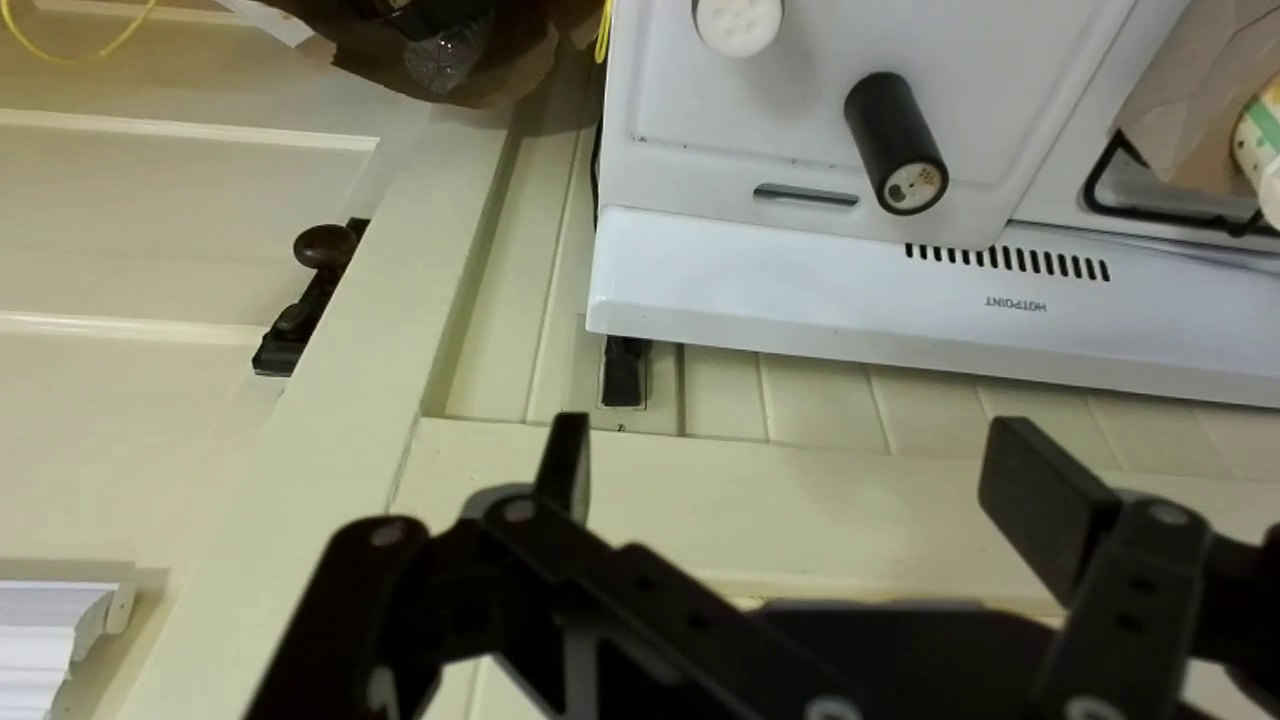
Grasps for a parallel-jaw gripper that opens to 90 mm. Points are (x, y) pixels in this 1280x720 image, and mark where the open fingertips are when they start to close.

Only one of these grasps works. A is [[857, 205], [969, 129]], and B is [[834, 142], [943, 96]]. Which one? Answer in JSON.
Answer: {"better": "A", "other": "slips"}

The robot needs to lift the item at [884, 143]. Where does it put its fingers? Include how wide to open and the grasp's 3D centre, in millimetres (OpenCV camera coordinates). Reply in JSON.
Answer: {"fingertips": [[850, 178], [954, 133]], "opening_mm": 61, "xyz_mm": [149, -120, 426]}

